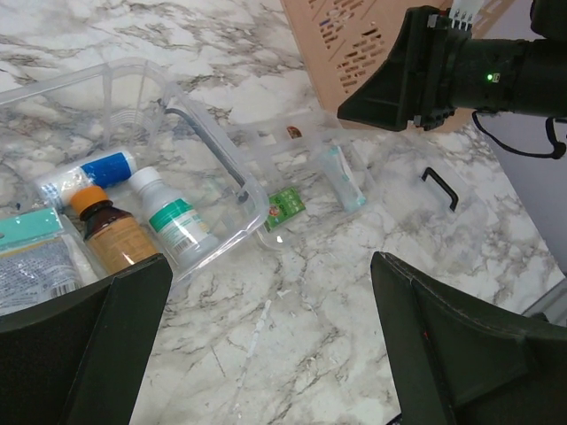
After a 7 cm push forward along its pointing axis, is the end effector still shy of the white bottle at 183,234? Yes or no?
Yes.
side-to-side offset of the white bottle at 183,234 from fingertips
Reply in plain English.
Seen from the wrist camera, the white bottle at 183,234 is offset from the fingertips by 8.4 cm left.
